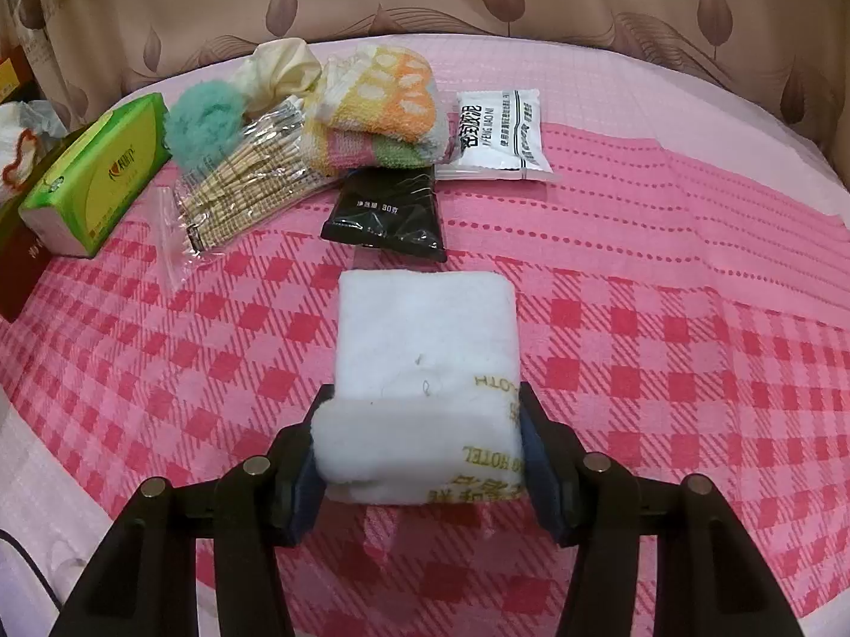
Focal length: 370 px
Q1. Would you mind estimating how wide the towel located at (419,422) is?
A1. 54 millimeters

